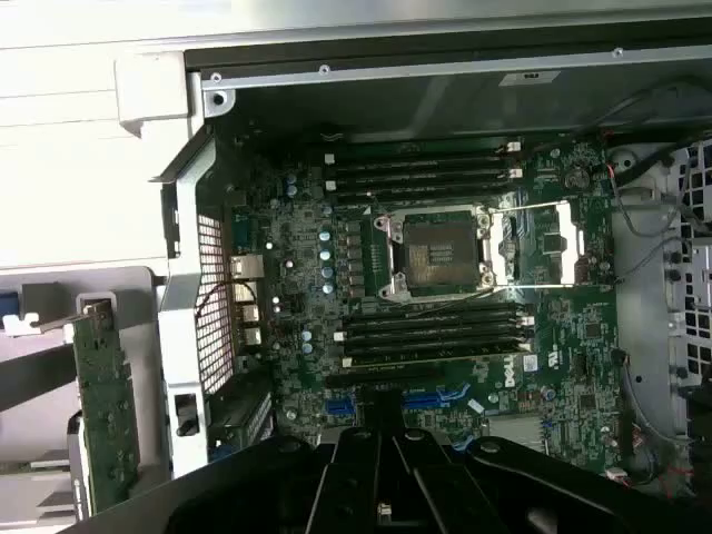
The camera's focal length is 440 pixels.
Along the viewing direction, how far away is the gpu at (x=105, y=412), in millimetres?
309 mm

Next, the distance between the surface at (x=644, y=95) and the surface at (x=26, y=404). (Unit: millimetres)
517 mm

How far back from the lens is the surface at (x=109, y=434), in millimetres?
312 mm

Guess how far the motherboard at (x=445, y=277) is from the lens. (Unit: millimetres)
352 mm

